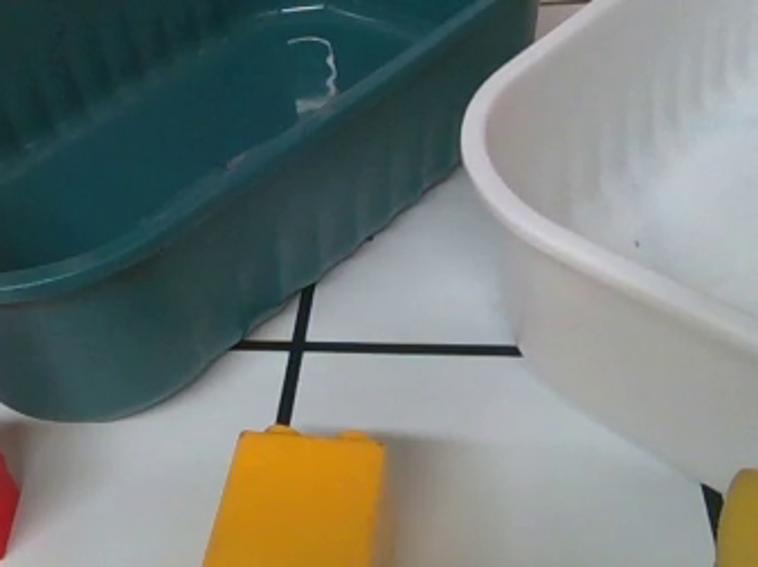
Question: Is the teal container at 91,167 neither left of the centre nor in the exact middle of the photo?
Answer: No.

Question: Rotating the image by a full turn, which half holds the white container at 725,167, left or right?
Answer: Right.

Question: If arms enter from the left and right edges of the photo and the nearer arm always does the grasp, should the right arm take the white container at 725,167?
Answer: Yes.

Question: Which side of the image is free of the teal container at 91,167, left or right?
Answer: Right.

